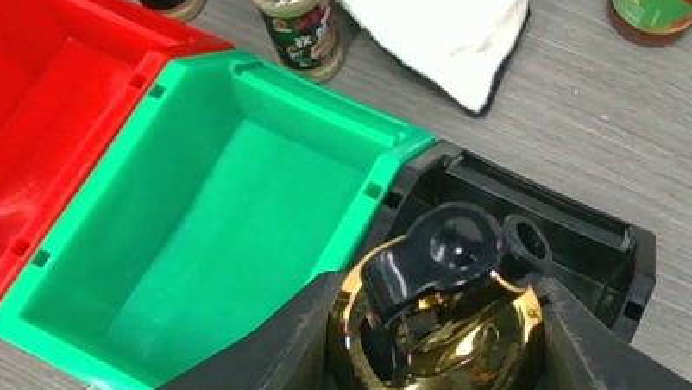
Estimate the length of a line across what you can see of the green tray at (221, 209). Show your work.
Physical size ≈ 17.7 cm
Edge pixels: (99, 389), (312, 85)
Apparent size = sqrt((312 - 99)^2 + (389 - 85)^2) = 371 px
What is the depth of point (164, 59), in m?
0.347
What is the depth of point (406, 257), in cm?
11.3
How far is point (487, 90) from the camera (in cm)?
41.7
